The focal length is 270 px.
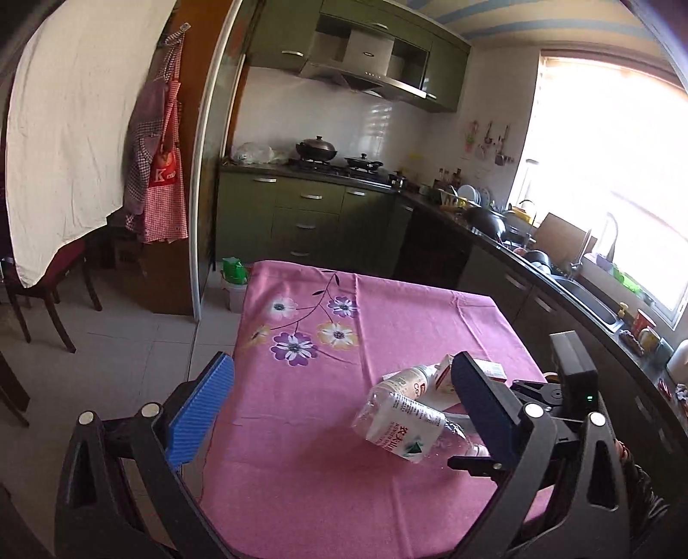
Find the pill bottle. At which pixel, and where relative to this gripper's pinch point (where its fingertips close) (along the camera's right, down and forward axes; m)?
(409, 379), offset (0.090, 0.094, 0.196)

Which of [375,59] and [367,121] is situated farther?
[367,121]

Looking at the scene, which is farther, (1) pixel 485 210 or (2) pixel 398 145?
(2) pixel 398 145

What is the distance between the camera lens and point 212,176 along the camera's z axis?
139.5 centimetres

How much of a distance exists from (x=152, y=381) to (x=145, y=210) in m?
0.777

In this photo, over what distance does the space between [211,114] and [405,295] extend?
4.143ft

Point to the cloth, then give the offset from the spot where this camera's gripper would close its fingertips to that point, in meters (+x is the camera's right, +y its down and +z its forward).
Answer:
(344, 430), offset (0.004, 0.148, 0.158)

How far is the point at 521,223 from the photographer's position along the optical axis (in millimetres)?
1389

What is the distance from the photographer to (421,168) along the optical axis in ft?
7.586

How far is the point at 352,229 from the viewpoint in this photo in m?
1.967

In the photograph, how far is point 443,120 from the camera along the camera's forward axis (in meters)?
1.992

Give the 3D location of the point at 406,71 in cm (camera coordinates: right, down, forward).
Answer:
(58.5, -189.6, 177.1)

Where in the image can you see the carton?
(490,370)

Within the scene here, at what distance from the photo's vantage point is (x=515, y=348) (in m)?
0.517

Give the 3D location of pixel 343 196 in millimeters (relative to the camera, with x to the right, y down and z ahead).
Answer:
(18, -606, 1824)

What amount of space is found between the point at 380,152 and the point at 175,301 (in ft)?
6.743

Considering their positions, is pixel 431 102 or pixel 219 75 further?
pixel 431 102

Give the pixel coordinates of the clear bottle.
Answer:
(404, 426)

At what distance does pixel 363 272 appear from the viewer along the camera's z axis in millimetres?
2171

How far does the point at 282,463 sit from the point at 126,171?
1.213 m

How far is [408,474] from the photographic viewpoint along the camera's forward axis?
0.243 metres
